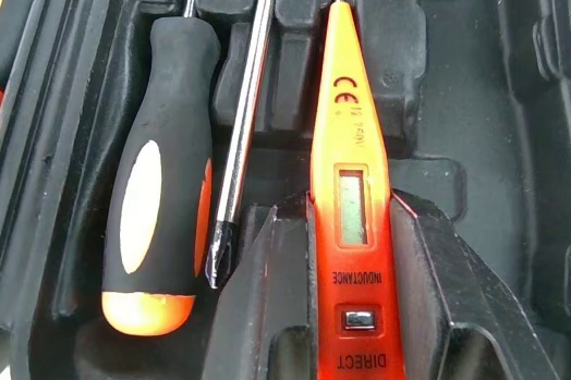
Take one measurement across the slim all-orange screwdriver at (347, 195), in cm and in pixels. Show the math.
Real span ≈ 1.6 cm
Edge pixels: (312, 197), (390, 194)
Apparent span = √((390 − 312)² + (197 − 194)²) = 78 px
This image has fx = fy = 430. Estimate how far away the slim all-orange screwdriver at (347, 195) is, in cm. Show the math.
Distance = focal length × real span ÷ apparent span = 430 × 1.6 ÷ 78 = 8.8 cm
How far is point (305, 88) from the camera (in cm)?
11.9
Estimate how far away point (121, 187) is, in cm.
10.4
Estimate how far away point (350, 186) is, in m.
0.090
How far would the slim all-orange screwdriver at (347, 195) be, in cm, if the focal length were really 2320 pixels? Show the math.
Distance = focal length × real span ÷ apparent span = 2320 × 1.6 ÷ 78 = 47.6 cm
